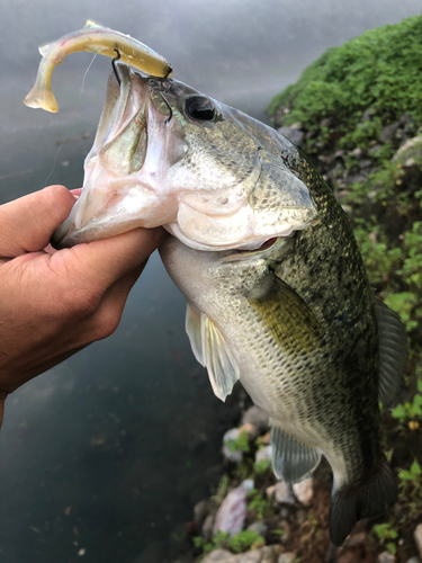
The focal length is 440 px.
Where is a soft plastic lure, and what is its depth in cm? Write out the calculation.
Position in the image: (95, 45)
Opposite edges: (37, 73), (151, 48)
Size in the image = √((151 − 37)² + (73 − 48)²) = 117 px
Actual size ≈ 7.3 cm
Distance from the camera = focal length × actual size ÷ size in the image = 440 × 7.3 ÷ 117 = 27.5 cm
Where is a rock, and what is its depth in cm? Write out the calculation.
Position in the image: (233, 510)
Opposite edges: (214, 534), (248, 479)
Size in the image = √((248 − 214)² + (534 − 479)²) = 65 px
Actual size ≈ 11.4 cm
Distance from the camera = focal length × actual size ÷ size in the image = 440 × 11.4 ÷ 65 = 77.2 cm
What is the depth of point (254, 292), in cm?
38.7
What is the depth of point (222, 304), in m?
0.392
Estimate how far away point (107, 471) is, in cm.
89.5
